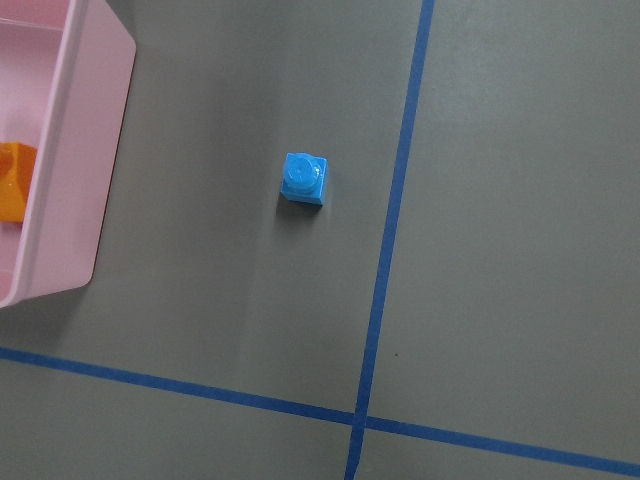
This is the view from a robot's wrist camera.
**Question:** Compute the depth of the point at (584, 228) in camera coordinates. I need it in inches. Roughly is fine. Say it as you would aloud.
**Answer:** Fifteen inches

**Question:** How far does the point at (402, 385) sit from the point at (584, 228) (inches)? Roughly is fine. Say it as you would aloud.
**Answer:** Eight inches

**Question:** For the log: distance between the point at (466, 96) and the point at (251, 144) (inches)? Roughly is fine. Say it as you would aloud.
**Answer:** Seven inches

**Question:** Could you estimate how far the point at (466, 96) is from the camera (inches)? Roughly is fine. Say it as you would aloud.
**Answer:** Fifteen inches

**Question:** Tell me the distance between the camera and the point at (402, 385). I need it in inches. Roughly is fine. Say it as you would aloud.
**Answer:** Fifteen inches

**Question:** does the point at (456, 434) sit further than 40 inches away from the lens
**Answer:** Nope

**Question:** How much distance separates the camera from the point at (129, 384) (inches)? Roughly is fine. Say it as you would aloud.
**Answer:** Fifteen inches

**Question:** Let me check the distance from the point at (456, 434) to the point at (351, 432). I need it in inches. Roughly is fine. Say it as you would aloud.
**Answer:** Three inches

